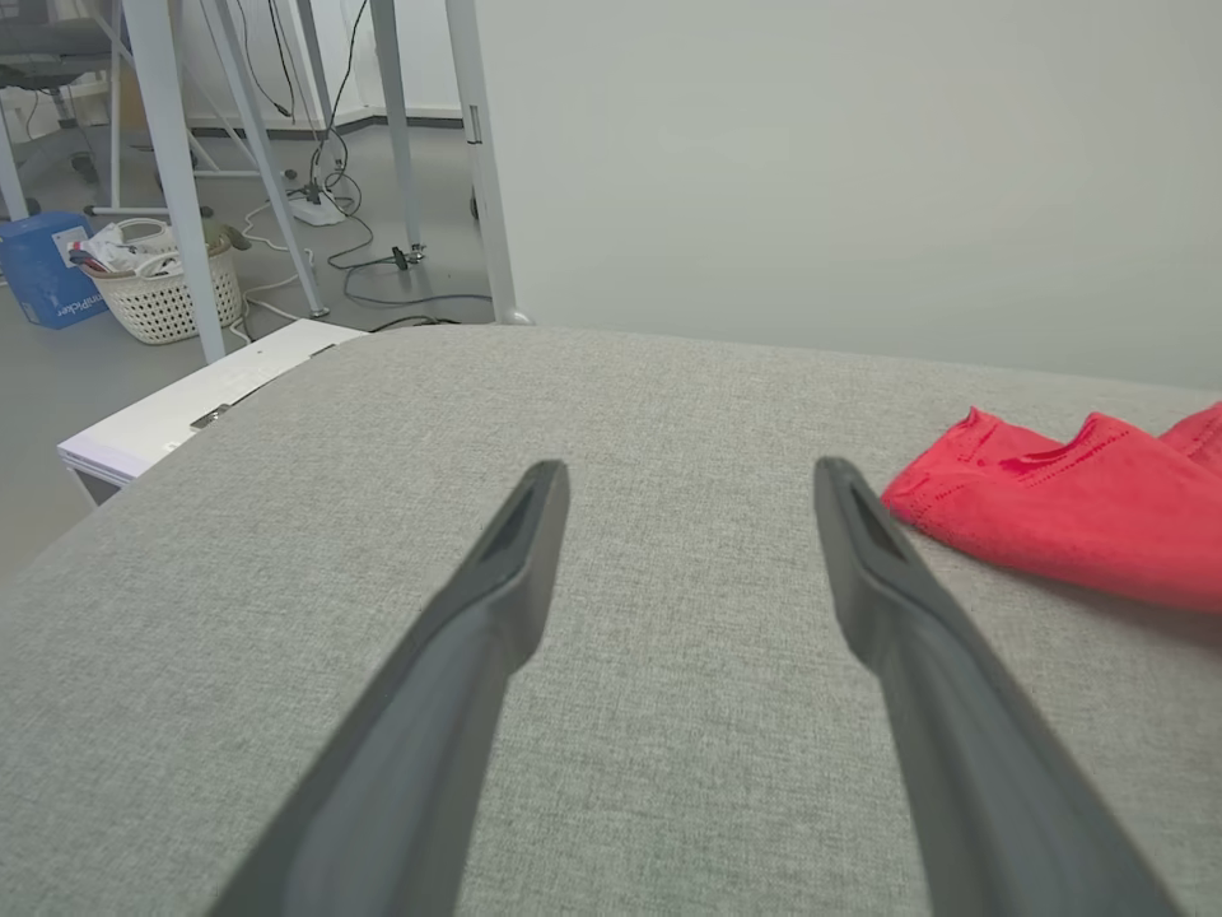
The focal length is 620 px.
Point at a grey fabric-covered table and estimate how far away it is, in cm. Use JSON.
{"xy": [666, 381], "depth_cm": 35.7}
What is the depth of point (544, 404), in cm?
33.5
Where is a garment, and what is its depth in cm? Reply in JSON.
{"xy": [1176, 535], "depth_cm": 22.4}
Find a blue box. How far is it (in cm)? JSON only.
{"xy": [43, 266], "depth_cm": 115.8}
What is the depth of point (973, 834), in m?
0.054
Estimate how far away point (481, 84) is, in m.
0.575
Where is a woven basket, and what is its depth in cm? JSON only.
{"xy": [162, 285], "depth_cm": 111.0}
